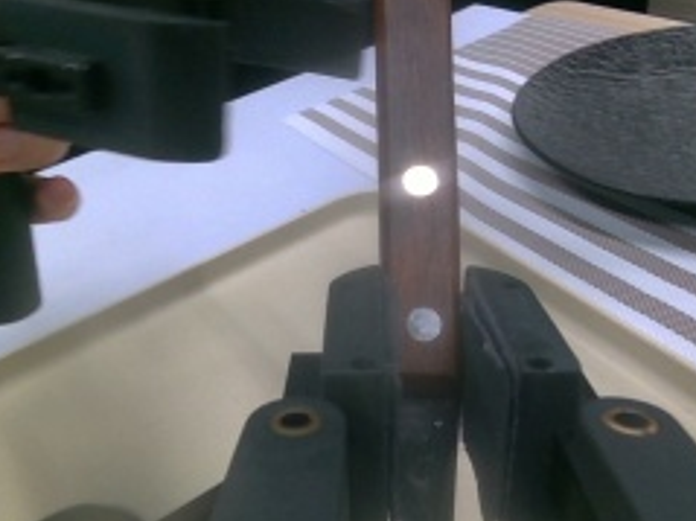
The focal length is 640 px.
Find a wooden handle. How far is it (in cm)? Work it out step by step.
Location: (420, 231)
Edges: (379, 164), (454, 161)
Apparent size = sqrt((454 - 379)^2 + (164 - 161)^2) = 75 px
Real size: about 1.1 cm
Distance from the camera = focal length * real size / apparent size = 640 * 1.1 / 75 = 9.4 cm
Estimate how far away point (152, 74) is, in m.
0.09
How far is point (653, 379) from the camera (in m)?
0.21
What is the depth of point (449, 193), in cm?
9.2
